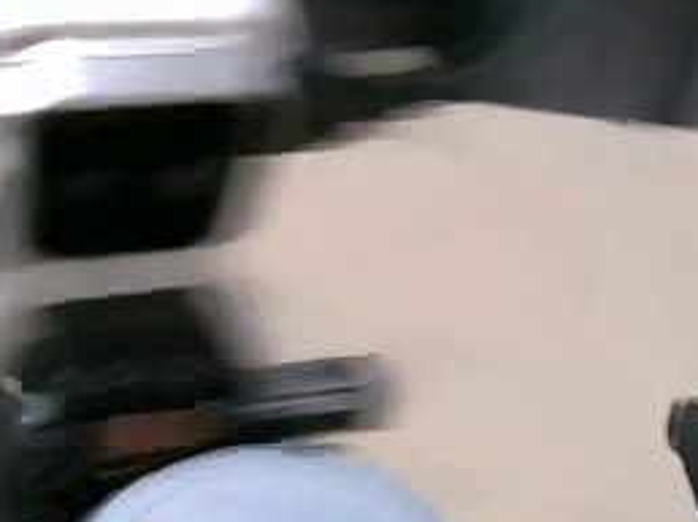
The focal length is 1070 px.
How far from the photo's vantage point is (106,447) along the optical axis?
170 mm

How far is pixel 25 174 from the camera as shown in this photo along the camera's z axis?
16.1cm

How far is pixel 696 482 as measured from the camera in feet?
0.335

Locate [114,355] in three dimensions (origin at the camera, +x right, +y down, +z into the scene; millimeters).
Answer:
(-41, 16, 182)

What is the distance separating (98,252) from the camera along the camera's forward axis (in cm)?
18.1

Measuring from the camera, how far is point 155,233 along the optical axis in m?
0.184

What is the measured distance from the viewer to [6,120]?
0.152 m

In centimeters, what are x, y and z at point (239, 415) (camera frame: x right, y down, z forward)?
(-1.9, 2.7, 18.2)

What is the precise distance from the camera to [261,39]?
6.34 inches

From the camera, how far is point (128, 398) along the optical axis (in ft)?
0.574

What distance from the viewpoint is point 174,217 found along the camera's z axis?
0.593 feet
